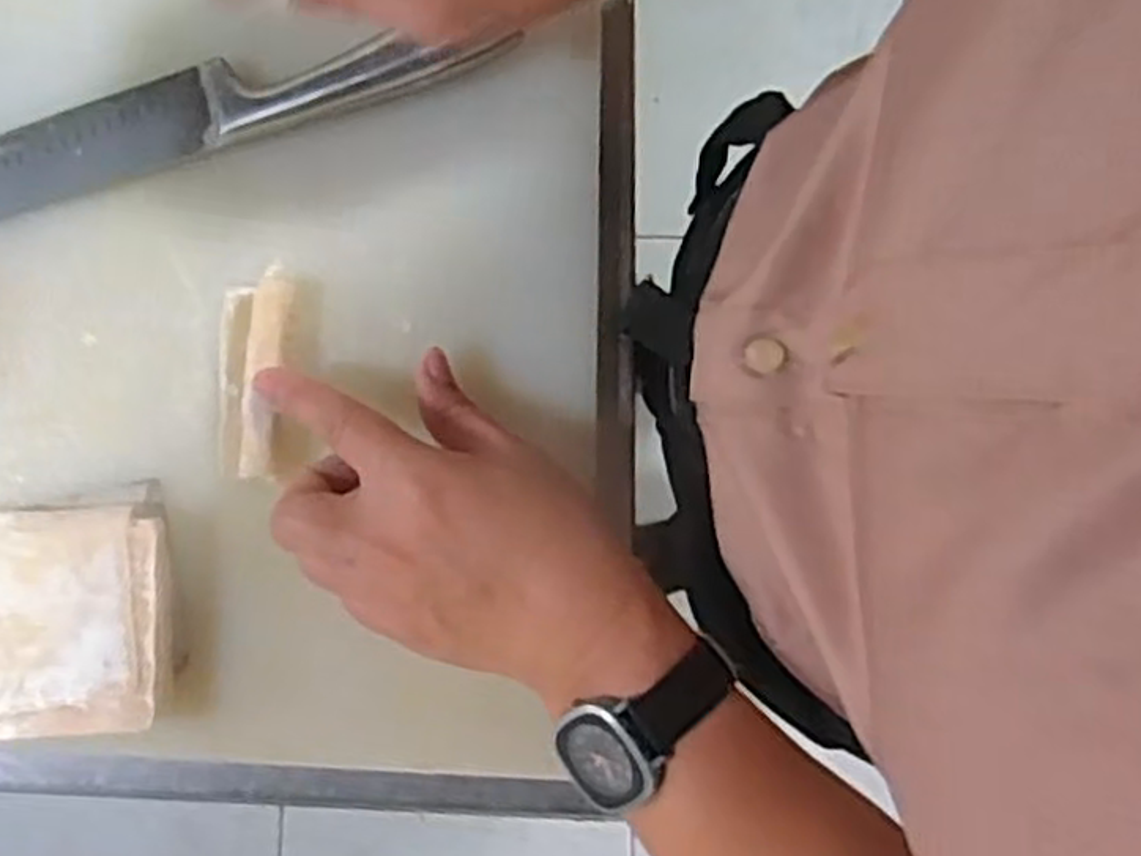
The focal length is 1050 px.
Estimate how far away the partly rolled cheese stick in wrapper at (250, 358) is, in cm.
42.2
